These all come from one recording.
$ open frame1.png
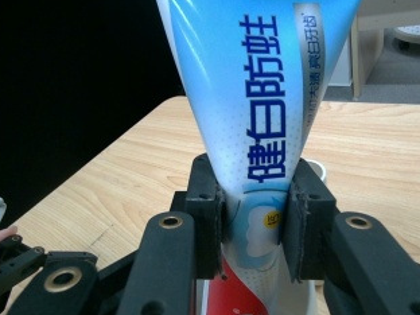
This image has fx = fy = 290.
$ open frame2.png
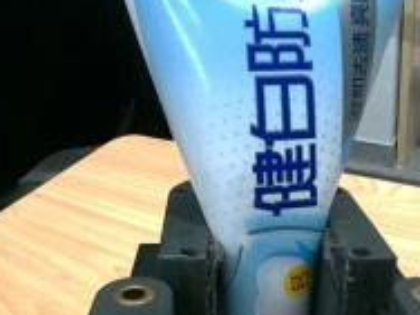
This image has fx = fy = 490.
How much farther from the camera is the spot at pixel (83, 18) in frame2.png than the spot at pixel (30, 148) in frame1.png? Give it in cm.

39.2

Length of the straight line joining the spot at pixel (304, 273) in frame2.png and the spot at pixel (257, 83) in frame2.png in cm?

3.4

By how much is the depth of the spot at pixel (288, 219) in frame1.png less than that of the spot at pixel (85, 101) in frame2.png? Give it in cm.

161.3

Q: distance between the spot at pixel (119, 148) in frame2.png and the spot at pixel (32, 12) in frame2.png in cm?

109.4

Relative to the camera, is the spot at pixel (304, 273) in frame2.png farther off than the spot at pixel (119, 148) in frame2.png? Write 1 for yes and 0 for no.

0

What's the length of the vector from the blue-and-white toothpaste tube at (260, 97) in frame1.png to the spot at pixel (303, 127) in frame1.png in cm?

1.5

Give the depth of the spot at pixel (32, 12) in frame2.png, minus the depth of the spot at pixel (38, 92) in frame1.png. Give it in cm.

25.2

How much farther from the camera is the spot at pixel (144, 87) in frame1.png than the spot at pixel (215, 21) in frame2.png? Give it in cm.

153.7

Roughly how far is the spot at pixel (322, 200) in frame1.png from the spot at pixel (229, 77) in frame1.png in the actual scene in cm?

3.9

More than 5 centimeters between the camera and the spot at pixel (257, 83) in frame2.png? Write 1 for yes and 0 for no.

1

